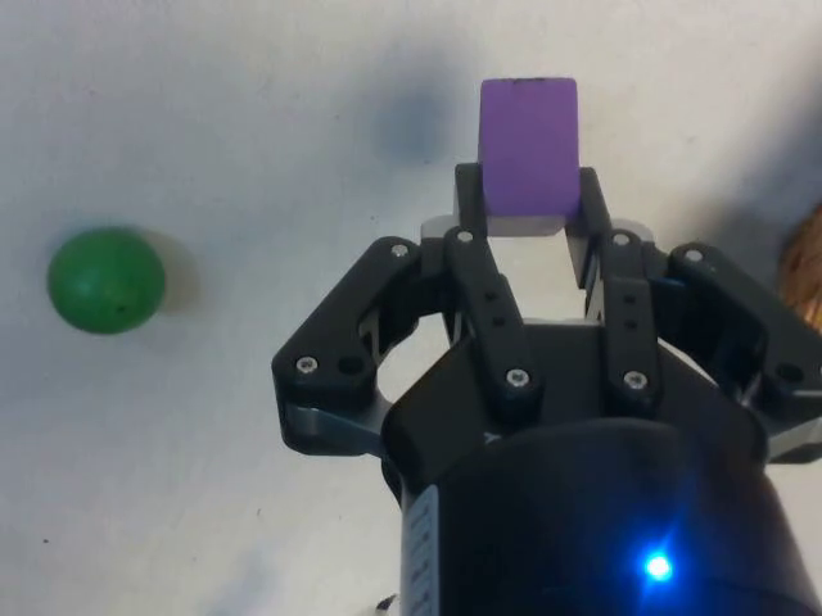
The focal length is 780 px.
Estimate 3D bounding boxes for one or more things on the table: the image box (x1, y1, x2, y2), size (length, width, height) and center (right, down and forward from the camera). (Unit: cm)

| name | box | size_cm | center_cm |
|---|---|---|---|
| green ball | [48, 228, 164, 334] | [4.0, 2.9, 4.3] | [-12.0, -1.6, 31.7] |

